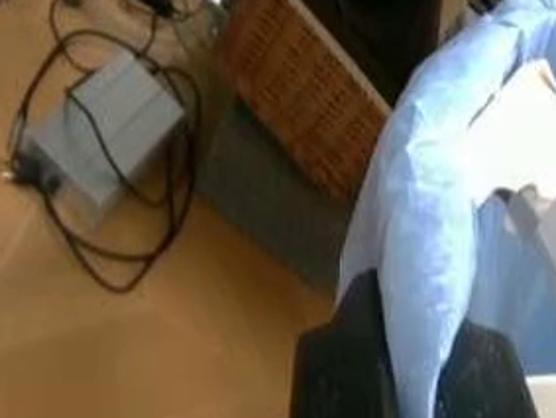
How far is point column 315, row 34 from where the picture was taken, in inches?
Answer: That's 41 in.
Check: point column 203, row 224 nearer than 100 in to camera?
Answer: Yes.
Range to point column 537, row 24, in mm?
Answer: Roughly 143 mm.
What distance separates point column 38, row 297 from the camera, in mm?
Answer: I'd estimate 932 mm.
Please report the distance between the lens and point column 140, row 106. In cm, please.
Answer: I'd say 115 cm.
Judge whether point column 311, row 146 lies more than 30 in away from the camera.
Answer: Yes.
